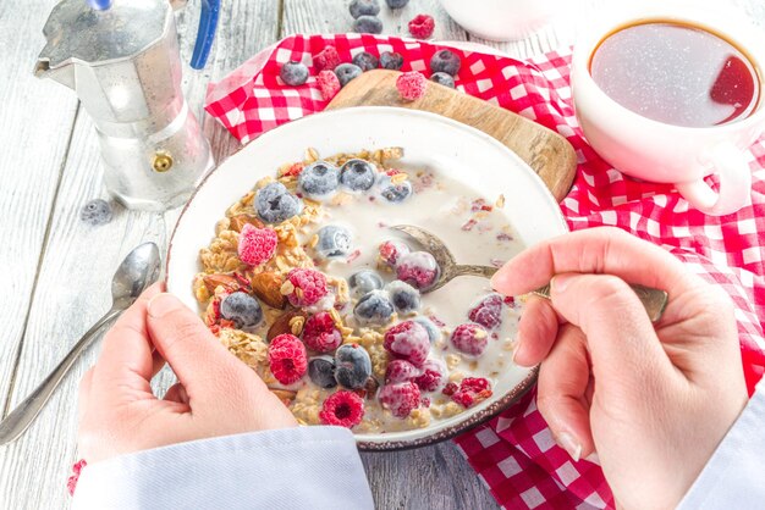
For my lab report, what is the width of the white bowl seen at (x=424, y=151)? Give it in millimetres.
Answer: 170 mm
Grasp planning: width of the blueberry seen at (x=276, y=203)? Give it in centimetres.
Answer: 1.9 cm
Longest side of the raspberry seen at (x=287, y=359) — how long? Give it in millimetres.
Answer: 21 mm
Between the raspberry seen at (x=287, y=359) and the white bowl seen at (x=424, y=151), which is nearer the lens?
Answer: the raspberry
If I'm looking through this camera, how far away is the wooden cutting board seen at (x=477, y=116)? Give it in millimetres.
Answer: 643 mm
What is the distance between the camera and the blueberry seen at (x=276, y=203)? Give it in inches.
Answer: 23.0 in
